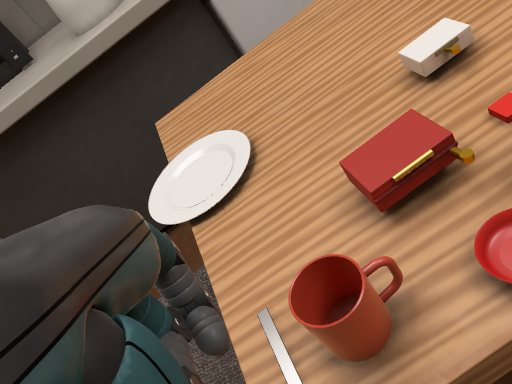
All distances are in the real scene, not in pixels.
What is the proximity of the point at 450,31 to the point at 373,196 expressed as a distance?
14.08 inches

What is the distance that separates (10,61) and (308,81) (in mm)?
1479

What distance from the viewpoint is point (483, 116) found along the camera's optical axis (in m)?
0.65

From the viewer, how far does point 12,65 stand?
74.49 inches

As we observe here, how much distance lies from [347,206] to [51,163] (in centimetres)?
153.5

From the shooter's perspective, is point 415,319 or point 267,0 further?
point 267,0

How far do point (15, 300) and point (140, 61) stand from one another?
181.9cm

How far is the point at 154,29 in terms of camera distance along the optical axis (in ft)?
5.63

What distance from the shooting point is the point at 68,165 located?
187.8cm

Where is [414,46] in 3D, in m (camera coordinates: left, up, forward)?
(-0.273, 0.250, 0.771)

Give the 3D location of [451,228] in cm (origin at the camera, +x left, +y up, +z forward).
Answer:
(-24.6, -4.6, 56.4)

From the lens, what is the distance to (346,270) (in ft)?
1.72

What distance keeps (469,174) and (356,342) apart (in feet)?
0.93

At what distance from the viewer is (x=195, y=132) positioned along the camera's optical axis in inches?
43.76

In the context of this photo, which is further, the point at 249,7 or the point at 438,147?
the point at 249,7

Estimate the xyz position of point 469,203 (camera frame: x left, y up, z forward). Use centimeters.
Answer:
(-27.3, -1.5, 57.3)

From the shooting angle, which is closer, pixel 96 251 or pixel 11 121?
pixel 96 251

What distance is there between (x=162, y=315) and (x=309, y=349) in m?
0.43

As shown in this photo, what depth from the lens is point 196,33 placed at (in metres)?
1.77

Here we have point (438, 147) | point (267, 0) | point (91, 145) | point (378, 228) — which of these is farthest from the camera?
point (91, 145)

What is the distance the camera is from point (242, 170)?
0.86 m

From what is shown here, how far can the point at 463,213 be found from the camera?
0.57 metres

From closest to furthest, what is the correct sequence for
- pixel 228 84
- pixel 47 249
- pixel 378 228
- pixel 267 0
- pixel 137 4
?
1. pixel 47 249
2. pixel 378 228
3. pixel 228 84
4. pixel 137 4
5. pixel 267 0
